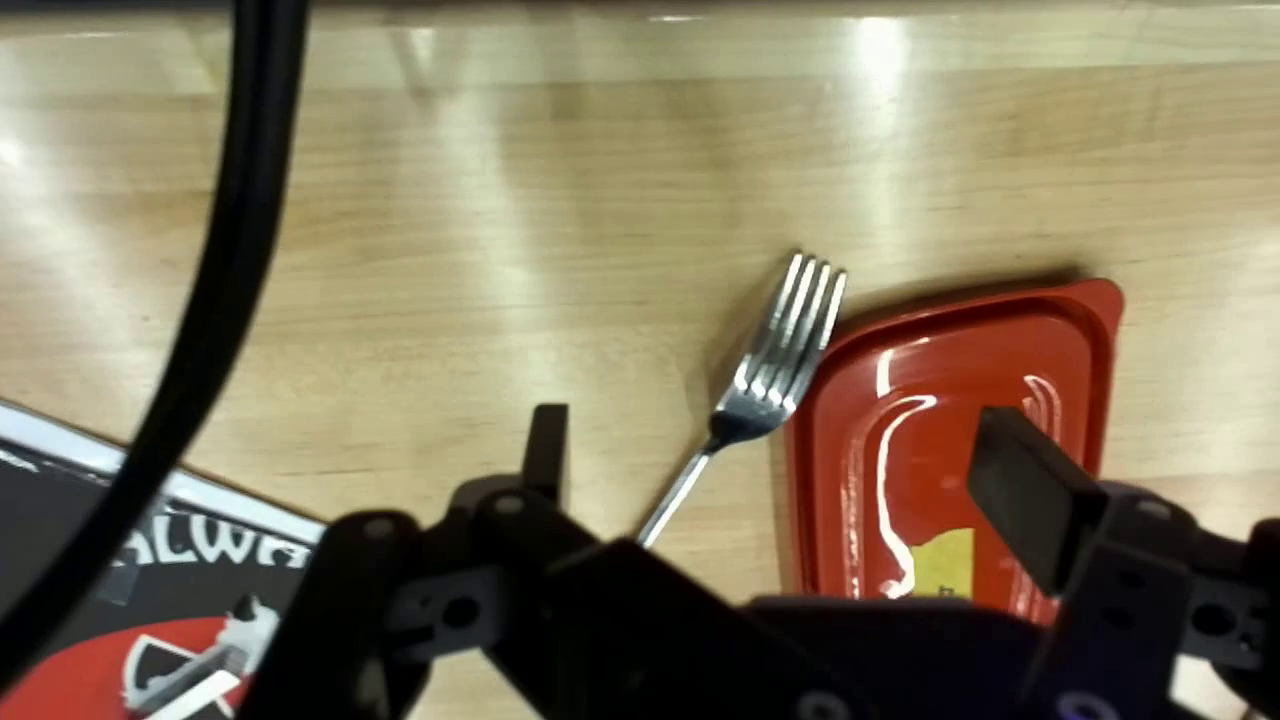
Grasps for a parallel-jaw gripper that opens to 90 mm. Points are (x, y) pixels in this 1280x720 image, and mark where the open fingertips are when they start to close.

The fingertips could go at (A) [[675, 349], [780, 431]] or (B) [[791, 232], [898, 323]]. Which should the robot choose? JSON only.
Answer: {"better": "A", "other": "slips"}

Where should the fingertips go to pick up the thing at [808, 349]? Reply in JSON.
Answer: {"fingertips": [[682, 331], [813, 405]]}

